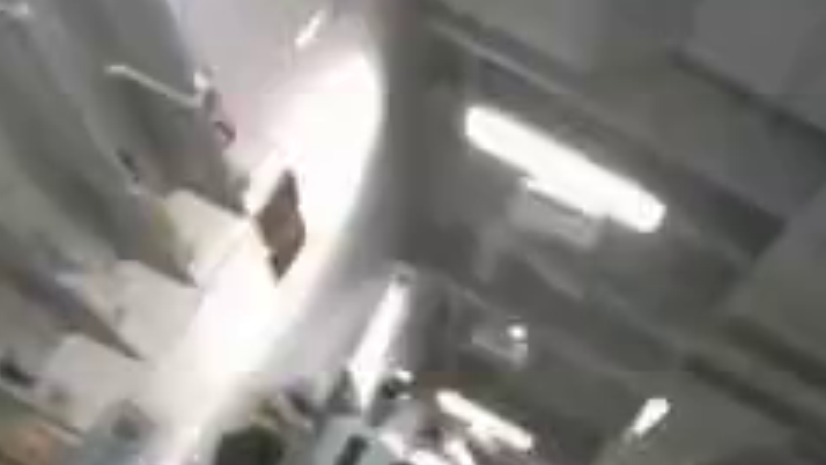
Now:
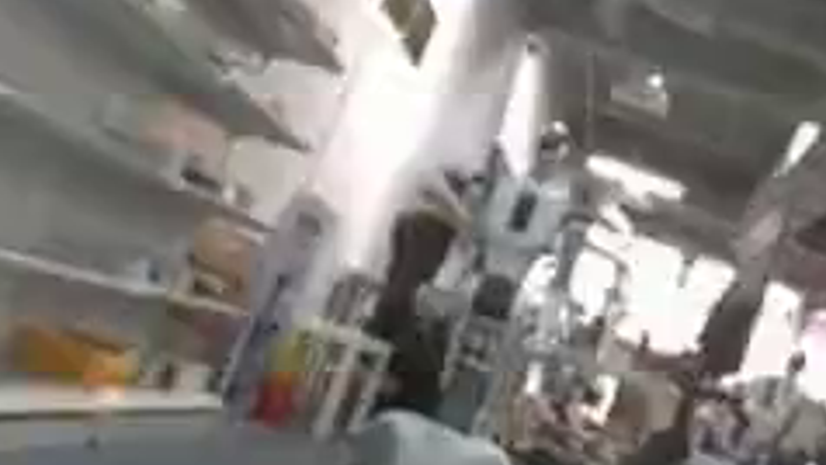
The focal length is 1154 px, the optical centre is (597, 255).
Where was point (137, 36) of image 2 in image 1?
out of view
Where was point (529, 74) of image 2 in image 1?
[393, 305]
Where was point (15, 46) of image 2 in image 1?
out of view
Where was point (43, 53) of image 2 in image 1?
out of view
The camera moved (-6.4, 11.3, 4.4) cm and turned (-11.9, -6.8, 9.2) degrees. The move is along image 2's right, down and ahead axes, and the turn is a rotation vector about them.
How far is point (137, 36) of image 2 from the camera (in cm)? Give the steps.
Match in image 1: out of view, so can't triangulate
Depth by eye ≈ 304.1 cm
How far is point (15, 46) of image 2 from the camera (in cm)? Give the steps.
Match in image 1: out of view, so can't triangulate
Depth by eye ≈ 272.7 cm
